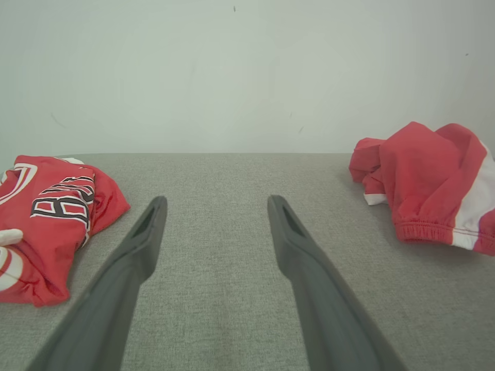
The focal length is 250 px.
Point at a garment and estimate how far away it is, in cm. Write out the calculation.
Pixel: (428, 171)
Edges: (395, 226), (486, 147)
Span in pixels = √((486 − 395)² + (226 − 147)²) = 121 px
Physical span ≈ 12.7 cm
Distance = focal length × physical span ÷ span in pixels = 250 × 12.7 ÷ 121 = 26.2 cm
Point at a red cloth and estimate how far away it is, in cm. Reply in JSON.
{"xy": [56, 200], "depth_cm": 23.7}
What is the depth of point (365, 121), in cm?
64.6
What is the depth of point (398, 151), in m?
0.28
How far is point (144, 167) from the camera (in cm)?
40.8
